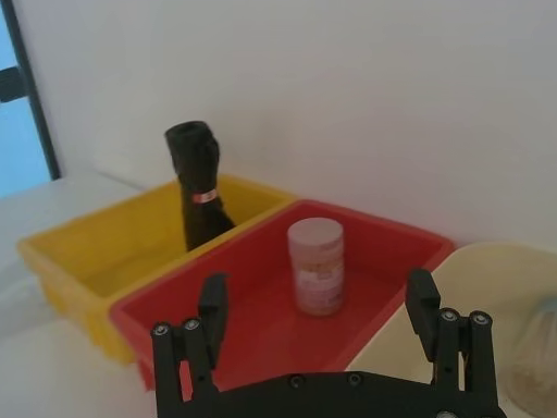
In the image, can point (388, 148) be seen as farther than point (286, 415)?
Yes

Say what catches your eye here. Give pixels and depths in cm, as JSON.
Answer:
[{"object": "garbage bag", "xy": [197, 183], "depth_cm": 44.1}, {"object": "pale pink jar", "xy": [317, 268], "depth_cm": 37.2}, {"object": "red bin", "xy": [385, 245], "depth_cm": 41.2}, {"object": "cream tub", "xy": [494, 261], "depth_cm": 35.0}, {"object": "yellow bin", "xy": [93, 245], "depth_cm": 49.0}]

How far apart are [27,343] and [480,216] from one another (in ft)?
1.39

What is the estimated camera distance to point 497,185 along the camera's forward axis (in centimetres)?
34.3

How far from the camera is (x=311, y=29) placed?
403 mm

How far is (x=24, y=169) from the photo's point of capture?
1.08m

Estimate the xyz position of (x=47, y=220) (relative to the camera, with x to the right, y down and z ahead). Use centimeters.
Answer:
(-33.6, 1.6, 63.8)

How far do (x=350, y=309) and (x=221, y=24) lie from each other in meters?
0.34

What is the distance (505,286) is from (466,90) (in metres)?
0.17

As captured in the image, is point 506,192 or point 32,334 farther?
point 32,334

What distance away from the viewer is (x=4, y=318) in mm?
444

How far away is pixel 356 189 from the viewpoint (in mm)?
438

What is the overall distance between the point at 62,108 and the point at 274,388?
85.2cm

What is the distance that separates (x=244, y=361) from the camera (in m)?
0.36

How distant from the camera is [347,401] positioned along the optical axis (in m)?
0.11

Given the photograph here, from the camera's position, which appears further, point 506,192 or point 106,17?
point 106,17

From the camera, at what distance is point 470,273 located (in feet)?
1.15

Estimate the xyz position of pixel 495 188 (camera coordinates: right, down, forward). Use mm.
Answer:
(180, -17, 345)
